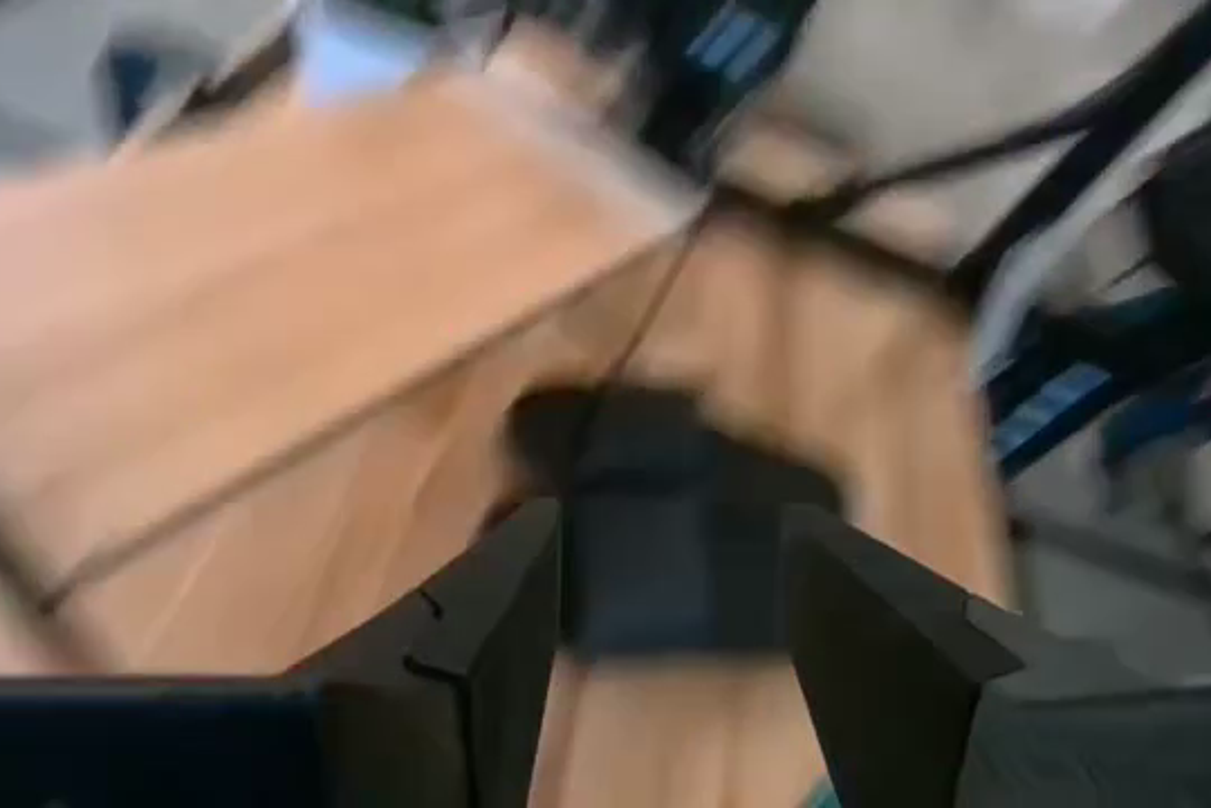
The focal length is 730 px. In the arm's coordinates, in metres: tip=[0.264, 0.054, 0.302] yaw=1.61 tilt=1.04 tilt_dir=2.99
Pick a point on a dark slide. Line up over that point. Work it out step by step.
Dark slide: pixel (664, 539)
Where the gripper would land: (493, 778)
Gap right in the image ≈ 0.104 m
Gap up in the image ≈ 0.155 m
Image right, in the arm's axes = (cos(yaw), sin(yaw)) = (cos(1.61), sin(1.61)) = (-0.039, 0.999)
Image up, in the arm's axes = (-sin(yaw), cos(yaw)) = (-0.999, -0.039)
Move = gap right × image right + gap up × image up = 0.104 × (-0.039, 0.999) + 0.155 × (-0.999, -0.039) = (-0.159, 0.098) m
Goal = tip + move = (0.264, 0.054) + (-0.159, 0.098) = (0.105, 0.152) m
Length of the move = √((-0.159)² + 0.098²) = 0.187 m
Lined up already (within 0.02 m)? 0.187 ≥ 0.02, so no
